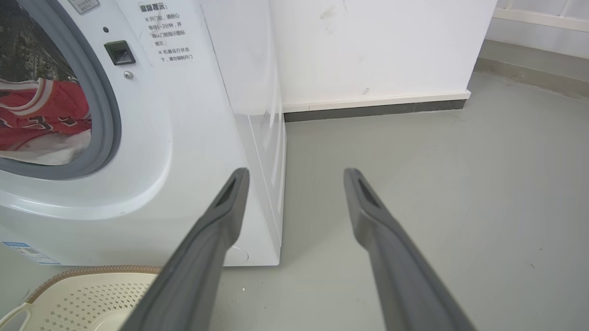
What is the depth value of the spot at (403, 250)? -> It's roughly 7.2 cm from the lens.
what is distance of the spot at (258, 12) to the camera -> Roughly 46.7 cm from the viewpoint.
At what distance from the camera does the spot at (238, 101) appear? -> 28.0 cm.
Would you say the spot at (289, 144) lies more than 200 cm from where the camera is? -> No.
